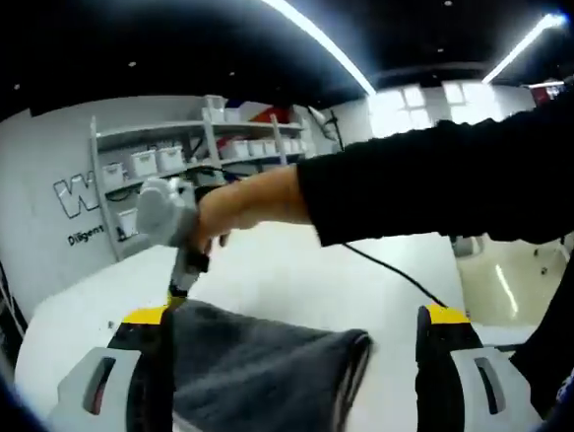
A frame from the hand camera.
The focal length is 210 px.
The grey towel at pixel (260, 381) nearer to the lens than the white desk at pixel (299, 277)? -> Yes.
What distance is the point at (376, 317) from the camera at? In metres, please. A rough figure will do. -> Somewhere near 0.23 m.
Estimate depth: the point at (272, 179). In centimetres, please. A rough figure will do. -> It's about 22 cm away.
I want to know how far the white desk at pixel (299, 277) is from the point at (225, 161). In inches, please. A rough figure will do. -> roughly 102 in
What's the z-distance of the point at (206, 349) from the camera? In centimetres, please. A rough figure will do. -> I'd say 19 cm.
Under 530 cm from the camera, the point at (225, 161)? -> Yes.
